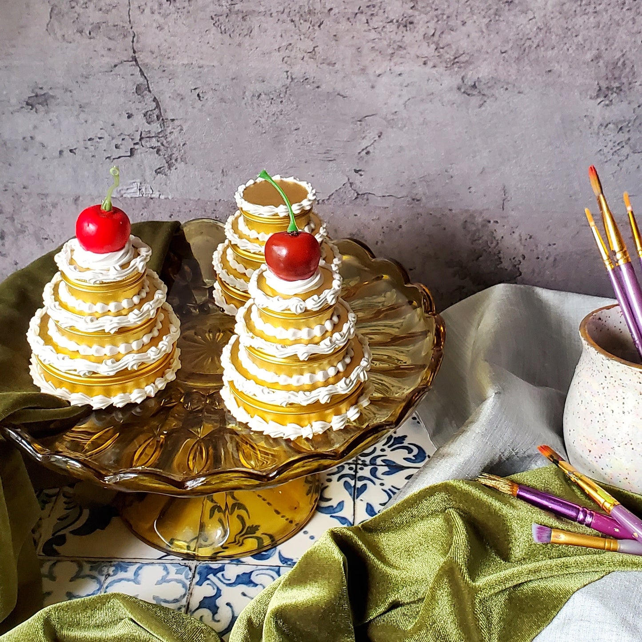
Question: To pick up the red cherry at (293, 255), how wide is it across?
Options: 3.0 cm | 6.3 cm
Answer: 3.0 cm

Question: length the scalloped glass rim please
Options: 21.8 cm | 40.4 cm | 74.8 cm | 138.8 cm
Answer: 21.8 cm

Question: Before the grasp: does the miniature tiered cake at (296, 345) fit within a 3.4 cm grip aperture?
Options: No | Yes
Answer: No

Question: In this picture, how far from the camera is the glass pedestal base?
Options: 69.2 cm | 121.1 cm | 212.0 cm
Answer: 69.2 cm

